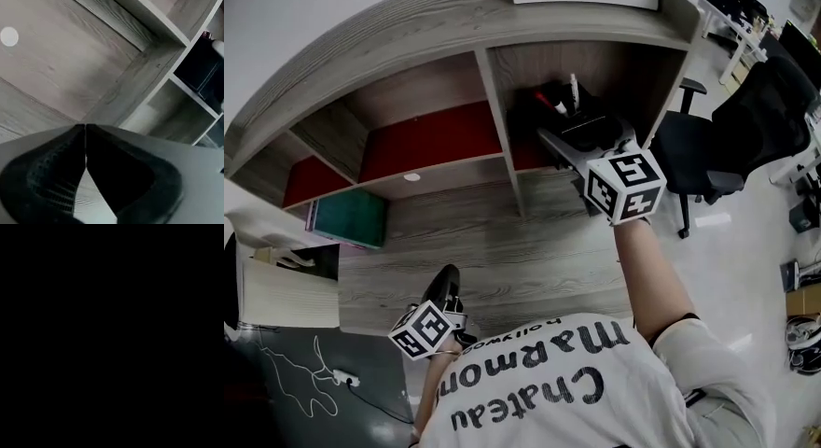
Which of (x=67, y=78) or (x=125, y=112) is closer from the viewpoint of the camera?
(x=125, y=112)

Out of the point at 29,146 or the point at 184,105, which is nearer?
the point at 29,146

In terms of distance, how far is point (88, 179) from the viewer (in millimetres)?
345

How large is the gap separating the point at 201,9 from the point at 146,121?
1.201 ft

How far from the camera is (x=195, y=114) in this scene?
0.468 meters

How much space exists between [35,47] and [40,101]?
0.154 m

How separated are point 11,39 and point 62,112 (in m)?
0.242

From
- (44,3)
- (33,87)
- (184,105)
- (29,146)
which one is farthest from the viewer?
(184,105)

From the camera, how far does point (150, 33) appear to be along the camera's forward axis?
1.105ft

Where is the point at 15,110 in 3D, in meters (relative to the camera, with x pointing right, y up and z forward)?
(-0.215, -0.008, 0.312)

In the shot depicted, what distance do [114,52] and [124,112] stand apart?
0.149 metres

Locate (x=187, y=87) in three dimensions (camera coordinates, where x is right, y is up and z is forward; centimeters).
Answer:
(15.9, 4.2, 31.5)

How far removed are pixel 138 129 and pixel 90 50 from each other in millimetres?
318

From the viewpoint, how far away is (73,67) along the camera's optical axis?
357 millimetres

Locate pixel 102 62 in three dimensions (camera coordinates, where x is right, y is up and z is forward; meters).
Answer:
(-0.021, 0.121, 0.367)

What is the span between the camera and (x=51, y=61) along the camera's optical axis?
1.097 ft

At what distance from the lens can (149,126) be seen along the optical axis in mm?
548

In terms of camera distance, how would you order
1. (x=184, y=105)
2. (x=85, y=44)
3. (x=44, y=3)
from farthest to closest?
(x=184, y=105) > (x=85, y=44) > (x=44, y=3)

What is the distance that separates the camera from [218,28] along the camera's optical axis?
394 mm

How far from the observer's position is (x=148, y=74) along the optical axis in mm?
318

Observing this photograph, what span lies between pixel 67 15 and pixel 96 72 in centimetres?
16.1

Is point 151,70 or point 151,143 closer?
point 151,143

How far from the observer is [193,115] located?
47.3 centimetres
